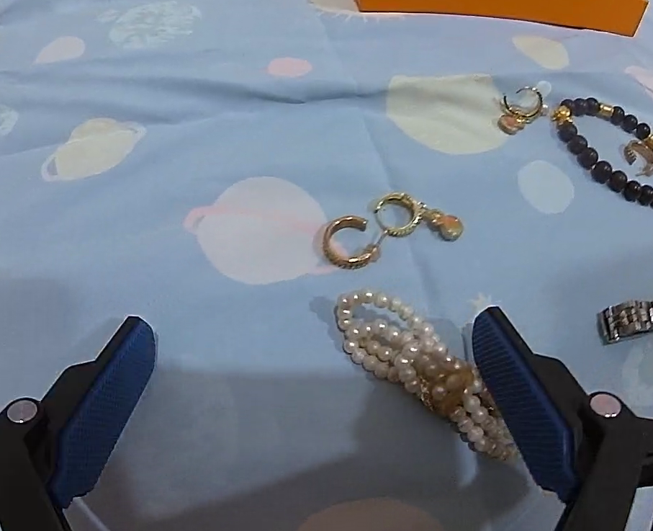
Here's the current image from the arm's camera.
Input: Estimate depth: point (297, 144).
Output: About 15.8 cm.
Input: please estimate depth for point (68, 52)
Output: About 18.4 cm.
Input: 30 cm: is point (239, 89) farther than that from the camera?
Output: No.
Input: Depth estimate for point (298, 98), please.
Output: About 16.9 cm.
